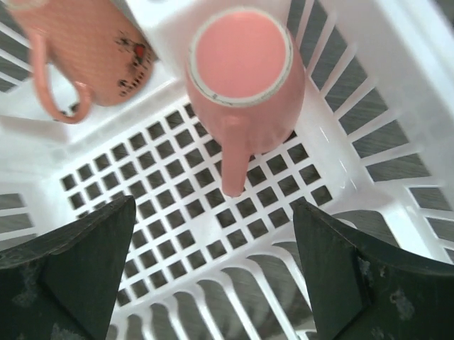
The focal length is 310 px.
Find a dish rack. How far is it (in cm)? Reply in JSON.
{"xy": [18, 171], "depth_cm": 26.3}
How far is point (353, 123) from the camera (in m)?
0.26
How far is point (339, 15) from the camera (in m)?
0.16
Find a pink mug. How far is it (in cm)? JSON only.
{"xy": [246, 77], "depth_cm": 16.3}
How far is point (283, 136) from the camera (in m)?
0.23
